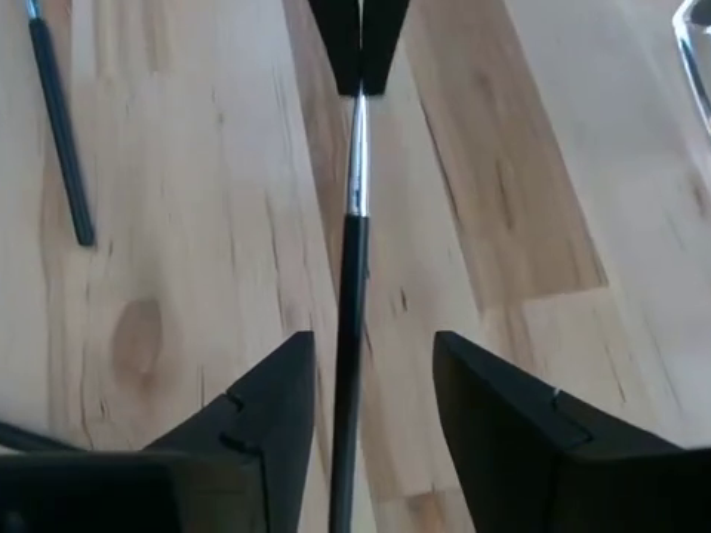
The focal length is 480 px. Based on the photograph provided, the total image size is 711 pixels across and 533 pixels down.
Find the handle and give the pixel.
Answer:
(350, 356)

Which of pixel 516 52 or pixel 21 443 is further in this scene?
pixel 516 52

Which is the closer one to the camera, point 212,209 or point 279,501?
point 279,501

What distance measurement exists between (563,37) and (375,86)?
0.121 metres

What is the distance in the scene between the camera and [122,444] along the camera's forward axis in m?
0.142

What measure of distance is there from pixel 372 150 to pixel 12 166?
133mm

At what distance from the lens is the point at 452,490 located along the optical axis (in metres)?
0.138

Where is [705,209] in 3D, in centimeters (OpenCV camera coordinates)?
(11.8, -1.9, 16.5)

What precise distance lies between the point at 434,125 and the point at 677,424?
122mm

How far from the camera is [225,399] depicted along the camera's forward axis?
0.232ft

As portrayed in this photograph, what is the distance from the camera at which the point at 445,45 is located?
18.7cm

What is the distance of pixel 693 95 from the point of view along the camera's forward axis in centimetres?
17.9

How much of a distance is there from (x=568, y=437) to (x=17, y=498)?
6.0cm

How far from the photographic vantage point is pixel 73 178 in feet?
0.550

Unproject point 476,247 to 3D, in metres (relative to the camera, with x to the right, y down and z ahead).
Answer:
(0.040, -0.006, 0.161)

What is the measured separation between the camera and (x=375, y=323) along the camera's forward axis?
153 mm

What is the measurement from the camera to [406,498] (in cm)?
13.7
